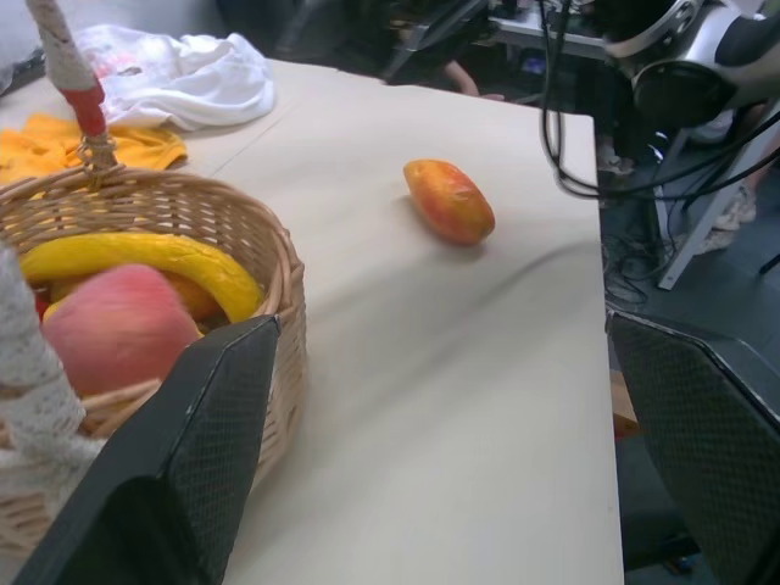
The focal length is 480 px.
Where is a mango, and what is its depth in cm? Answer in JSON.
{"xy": [451, 204], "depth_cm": 42.0}
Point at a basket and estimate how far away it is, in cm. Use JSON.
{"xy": [101, 195], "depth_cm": 30.0}
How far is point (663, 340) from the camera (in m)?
0.082
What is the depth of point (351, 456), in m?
0.270
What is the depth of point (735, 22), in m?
0.300
